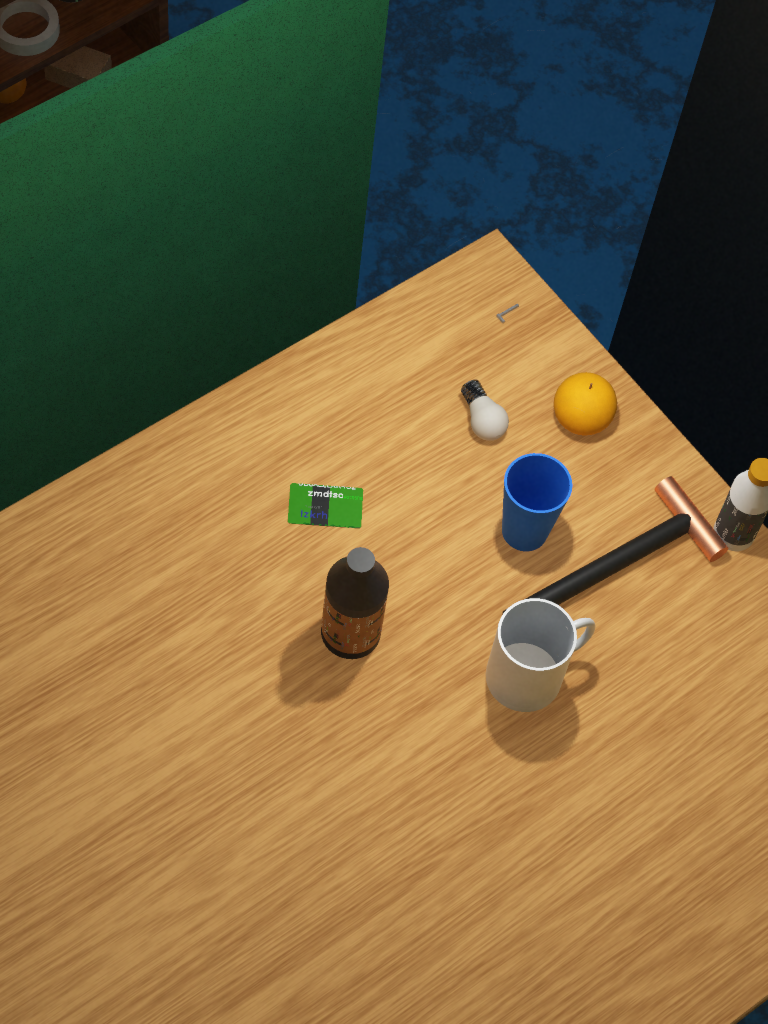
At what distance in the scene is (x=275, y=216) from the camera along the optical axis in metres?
2.83

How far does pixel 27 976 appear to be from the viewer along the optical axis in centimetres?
214.2

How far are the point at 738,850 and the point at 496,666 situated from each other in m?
0.33

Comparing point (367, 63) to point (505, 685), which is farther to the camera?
point (367, 63)

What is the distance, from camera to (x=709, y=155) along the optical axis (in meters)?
2.75

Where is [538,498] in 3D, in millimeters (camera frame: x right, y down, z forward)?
(180, -16, 2419)

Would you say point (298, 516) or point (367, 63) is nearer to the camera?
point (298, 516)

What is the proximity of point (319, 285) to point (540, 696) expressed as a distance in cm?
97.6

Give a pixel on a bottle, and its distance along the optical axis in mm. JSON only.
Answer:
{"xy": [744, 507], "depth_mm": 2359}

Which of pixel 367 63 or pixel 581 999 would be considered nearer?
pixel 581 999

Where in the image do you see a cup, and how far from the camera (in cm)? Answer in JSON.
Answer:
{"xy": [533, 492], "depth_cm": 241.3}

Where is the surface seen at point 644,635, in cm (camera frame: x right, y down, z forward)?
(29.8, 14.1, 238.3)

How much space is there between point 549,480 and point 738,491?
0.21 metres

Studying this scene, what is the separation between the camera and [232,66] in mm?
2496

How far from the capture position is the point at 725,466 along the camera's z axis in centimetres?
313.4

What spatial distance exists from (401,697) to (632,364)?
1055 mm

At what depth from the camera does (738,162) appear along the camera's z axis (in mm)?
2702

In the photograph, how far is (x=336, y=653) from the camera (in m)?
2.34

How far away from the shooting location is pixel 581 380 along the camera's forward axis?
2463mm
